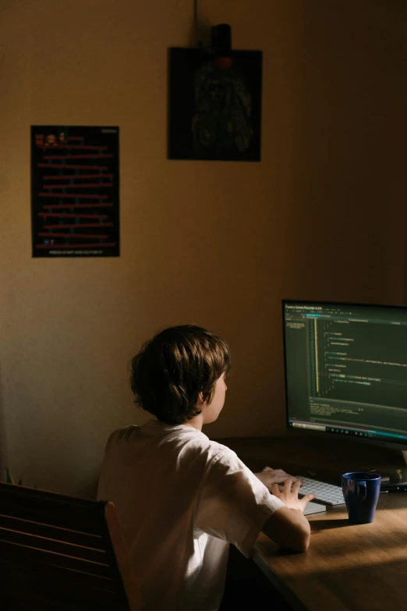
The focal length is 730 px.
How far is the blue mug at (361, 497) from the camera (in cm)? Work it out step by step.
Edge pixels: (361, 472), (361, 524)
True size ≈ 11.8 cm
Size in pixels = 524 - 472 = 52 px
Depth = focal length × true size / size in pixels = 730 × 11.8 / 52 = 165.7 cm
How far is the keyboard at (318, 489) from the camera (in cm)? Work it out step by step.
Edge pixels: (300, 486), (344, 499)
True size ≈ 11.7 cm
Size in pixels = √((344 - 300)² + (499 - 486)²) = 46 px
Depth = focal length × true size / size in pixels = 730 × 11.7 / 46 = 185.7 cm
